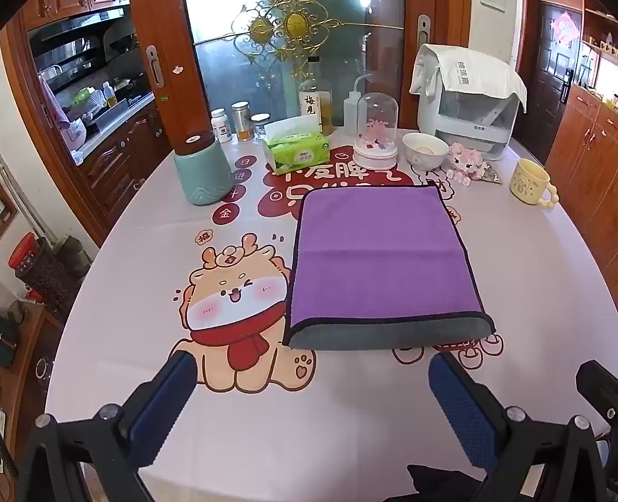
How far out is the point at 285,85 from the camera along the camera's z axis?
0.729m

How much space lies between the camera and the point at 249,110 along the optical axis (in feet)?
2.352

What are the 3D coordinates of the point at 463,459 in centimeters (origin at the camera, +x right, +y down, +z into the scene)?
(18.8, 24.6, 22.1)

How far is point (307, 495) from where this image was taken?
217mm

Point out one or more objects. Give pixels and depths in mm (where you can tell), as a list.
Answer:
- pink plush toy [469, 159]: 527 mm
- white bowl [424, 150]: 587 mm
- green tissue pack [296, 150]: 580 mm
- purple towel [379, 258]: 430 mm
- glass dome [377, 128]
- yellow mug [532, 182]: 472 mm

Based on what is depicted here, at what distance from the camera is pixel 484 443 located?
5.7 cm

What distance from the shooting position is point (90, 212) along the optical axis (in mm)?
1074

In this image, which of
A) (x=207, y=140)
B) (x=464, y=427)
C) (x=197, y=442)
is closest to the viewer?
(x=464, y=427)

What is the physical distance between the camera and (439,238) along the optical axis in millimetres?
451

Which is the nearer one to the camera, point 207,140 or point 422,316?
point 422,316

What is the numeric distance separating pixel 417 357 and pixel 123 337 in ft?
1.471

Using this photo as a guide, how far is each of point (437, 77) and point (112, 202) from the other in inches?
65.34

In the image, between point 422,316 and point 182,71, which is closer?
point 422,316

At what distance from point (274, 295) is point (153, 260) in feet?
0.852

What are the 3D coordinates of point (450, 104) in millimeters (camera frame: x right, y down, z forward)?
(347, -374, 554)

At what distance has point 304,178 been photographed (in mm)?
599

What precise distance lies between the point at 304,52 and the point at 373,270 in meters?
0.651

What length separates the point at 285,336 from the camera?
1.154 feet
